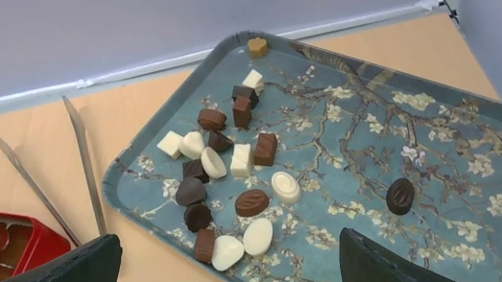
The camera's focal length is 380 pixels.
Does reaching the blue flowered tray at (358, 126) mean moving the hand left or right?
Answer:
Right.
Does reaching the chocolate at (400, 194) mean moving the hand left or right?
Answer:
Right.
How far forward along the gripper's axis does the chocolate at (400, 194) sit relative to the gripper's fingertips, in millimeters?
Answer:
144 mm.
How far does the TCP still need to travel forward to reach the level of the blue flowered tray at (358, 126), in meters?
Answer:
0.243 m.
